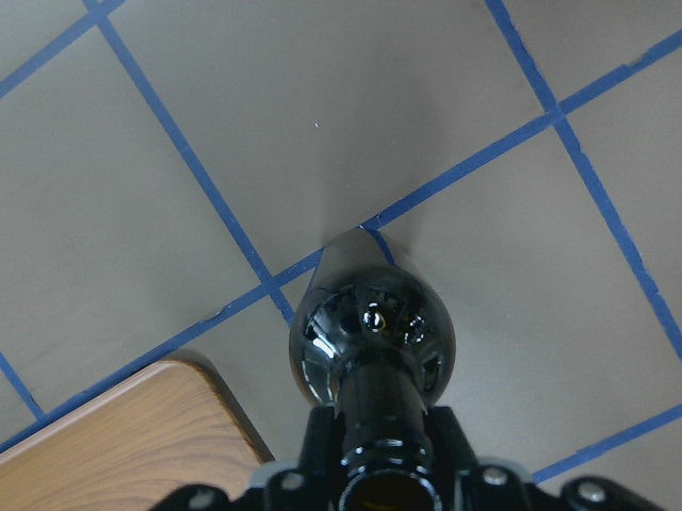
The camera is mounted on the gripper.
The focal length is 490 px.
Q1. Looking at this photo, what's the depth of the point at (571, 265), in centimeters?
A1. ~35.7 cm.

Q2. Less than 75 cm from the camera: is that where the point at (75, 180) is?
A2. Yep.

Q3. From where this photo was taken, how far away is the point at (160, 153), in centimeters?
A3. ~37.5 cm.

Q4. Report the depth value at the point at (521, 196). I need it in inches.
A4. ~13.9 in.

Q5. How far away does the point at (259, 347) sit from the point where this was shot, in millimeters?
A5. ~393 mm.

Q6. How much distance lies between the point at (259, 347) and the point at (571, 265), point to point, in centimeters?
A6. ~24.5 cm.

